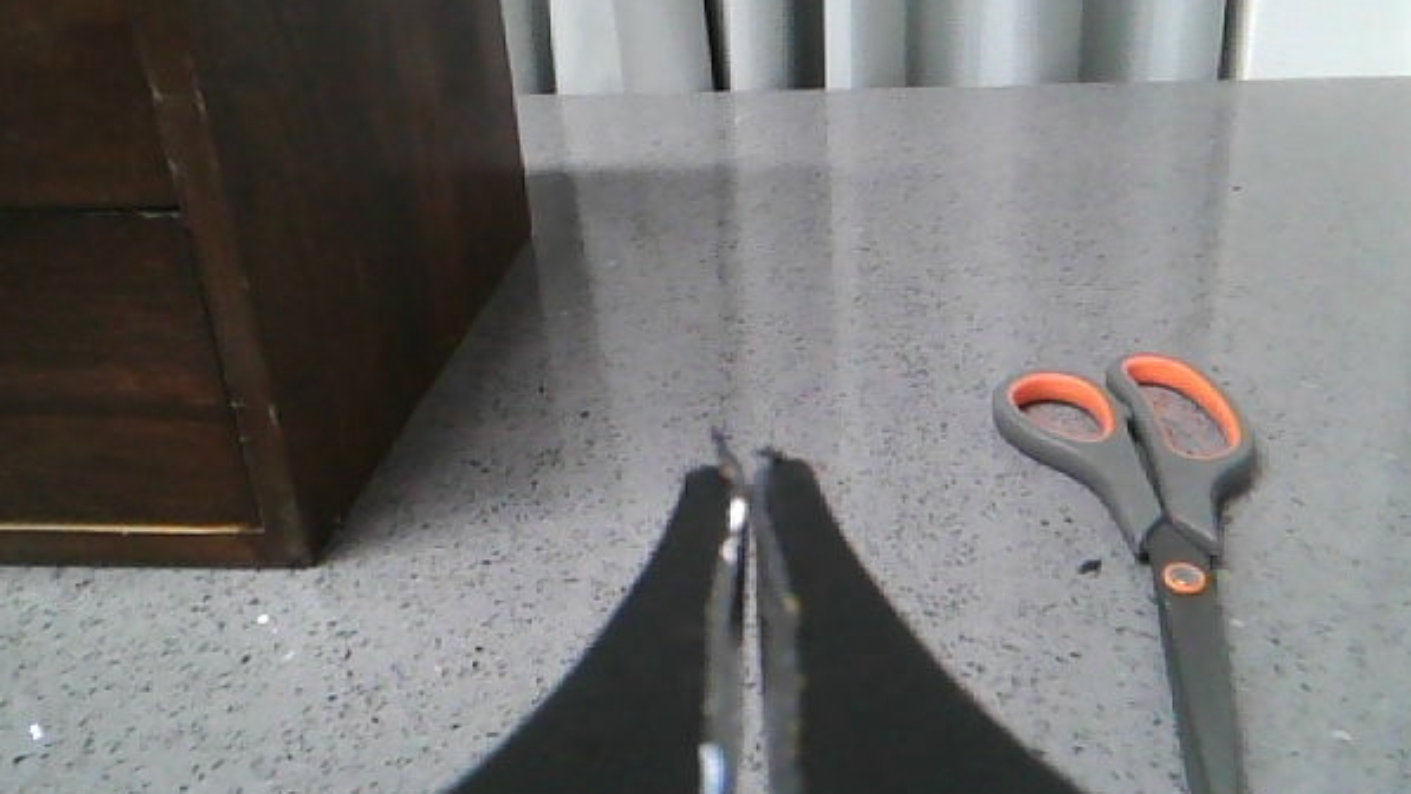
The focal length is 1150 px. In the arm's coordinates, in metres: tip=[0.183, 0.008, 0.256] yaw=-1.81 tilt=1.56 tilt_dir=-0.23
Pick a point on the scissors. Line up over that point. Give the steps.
Scissors: pixel (1159, 544)
Going straight down, the gripper lands: below the picture
Gap right in the picture ≈ 0.103 m
Gap up in the picture ≈ 0.168 m
Picture right, in the arm's axes = (cos(yaw), sin(yaw)) = (cos(-1.81), sin(-1.81)) = (-0.237, -0.972)
Picture up, in the arm's axes = (-sin(yaw), cos(yaw)) = (0.972, -0.237)
Move = gap right × picture right + gap up × picture up = 0.103 × (-0.237, -0.972) + 0.168 × (0.972, -0.237) = (0.139, -0.140) m
New position = tip + move = (0.183, 0.008) + (0.139, -0.140) = (0.322, -0.132) m
Length of the move = √(0.139² + (-0.140)²) = 0.197 m
Lined up already (within 0.02 m)? 0.197 ≥ 0.02, so no
